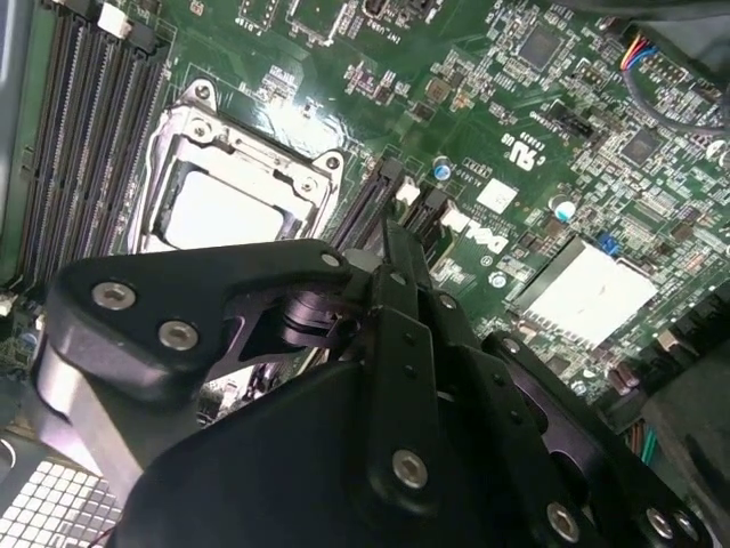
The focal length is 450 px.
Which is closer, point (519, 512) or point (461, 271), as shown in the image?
point (519, 512)

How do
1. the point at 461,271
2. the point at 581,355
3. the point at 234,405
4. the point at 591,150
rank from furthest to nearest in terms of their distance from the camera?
the point at 234,405 → the point at 581,355 → the point at 461,271 → the point at 591,150

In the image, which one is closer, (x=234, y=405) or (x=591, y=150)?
(x=591, y=150)

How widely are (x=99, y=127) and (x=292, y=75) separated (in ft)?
0.264

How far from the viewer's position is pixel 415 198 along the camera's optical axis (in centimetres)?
17.1

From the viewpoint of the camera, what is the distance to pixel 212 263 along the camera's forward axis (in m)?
0.092

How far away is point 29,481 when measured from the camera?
0.230 meters

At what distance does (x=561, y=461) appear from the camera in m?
0.103

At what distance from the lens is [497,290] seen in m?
0.215

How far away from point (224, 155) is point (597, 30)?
14.4cm

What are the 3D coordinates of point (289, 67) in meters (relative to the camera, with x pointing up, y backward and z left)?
(0.075, -0.166, 0.027)

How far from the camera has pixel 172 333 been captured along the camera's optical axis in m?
0.071

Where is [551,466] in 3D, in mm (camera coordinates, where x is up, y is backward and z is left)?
(-34, -77, -33)

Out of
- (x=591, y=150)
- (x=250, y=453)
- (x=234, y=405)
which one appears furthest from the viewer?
(x=234, y=405)

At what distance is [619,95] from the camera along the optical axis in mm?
167

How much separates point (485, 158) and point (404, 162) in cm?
3.3

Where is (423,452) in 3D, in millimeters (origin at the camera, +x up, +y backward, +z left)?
(-27, -68, -9)

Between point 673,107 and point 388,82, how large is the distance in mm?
108

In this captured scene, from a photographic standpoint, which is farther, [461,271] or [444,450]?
[461,271]

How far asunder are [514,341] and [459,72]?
100 mm

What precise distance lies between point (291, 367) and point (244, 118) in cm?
13.0

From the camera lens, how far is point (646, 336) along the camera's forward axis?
227 millimetres

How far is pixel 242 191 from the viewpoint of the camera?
7.33 inches
